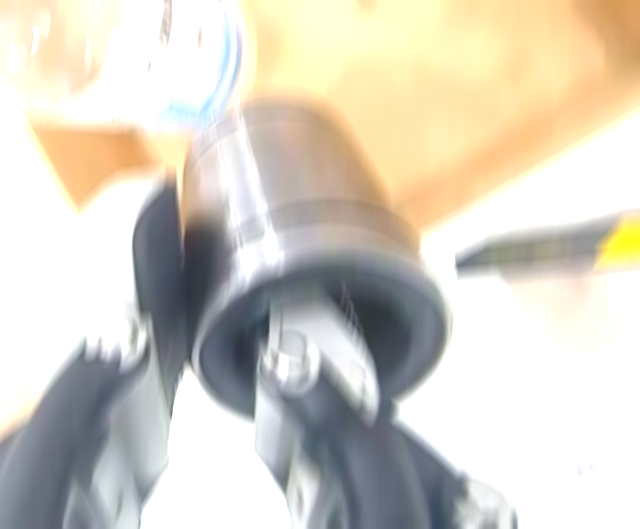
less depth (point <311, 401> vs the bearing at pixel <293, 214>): point <311, 401>
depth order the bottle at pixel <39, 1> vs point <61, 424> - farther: the bottle at pixel <39, 1>
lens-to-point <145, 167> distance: 261 mm
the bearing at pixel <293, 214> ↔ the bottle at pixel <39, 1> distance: 85 mm
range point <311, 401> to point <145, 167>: 206 mm
